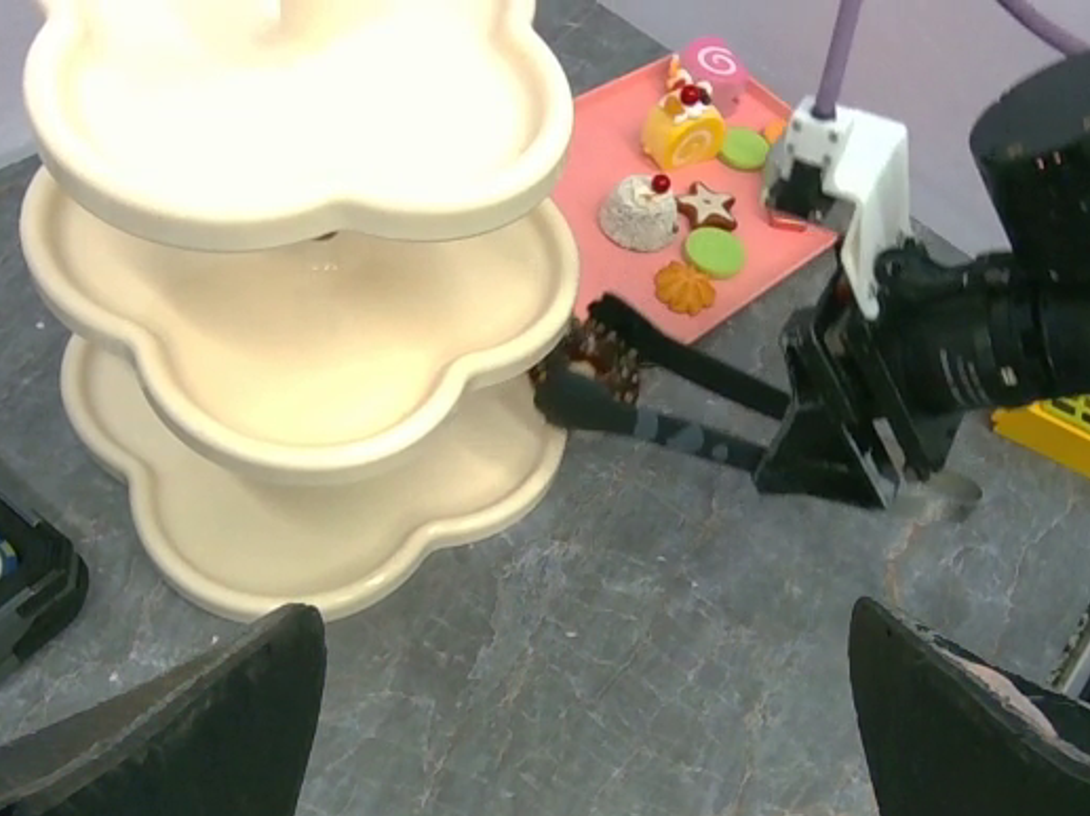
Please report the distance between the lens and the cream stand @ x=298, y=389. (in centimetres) 38.8
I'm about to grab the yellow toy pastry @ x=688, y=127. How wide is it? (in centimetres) 6.1
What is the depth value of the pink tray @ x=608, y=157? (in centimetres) 68.8
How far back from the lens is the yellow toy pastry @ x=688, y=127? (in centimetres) 66.8
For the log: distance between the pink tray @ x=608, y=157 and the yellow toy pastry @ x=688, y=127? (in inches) 2.5
